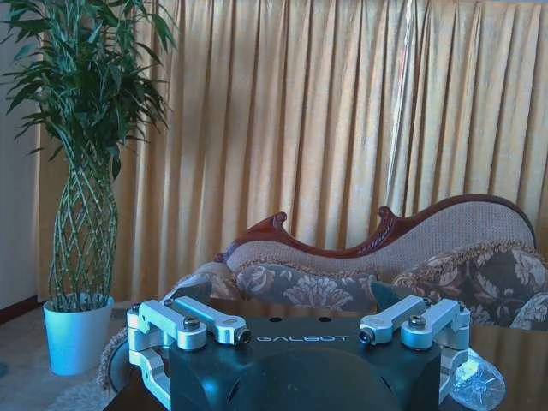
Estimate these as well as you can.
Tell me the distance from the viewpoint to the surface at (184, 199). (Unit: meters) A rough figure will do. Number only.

2.4

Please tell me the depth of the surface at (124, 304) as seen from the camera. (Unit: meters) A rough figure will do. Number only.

2.4

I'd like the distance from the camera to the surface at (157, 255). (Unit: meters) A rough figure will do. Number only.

2.5

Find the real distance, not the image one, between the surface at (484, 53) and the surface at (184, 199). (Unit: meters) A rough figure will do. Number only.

2.3

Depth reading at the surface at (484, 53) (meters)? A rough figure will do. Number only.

2.3

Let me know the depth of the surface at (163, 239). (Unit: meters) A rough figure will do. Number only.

2.4

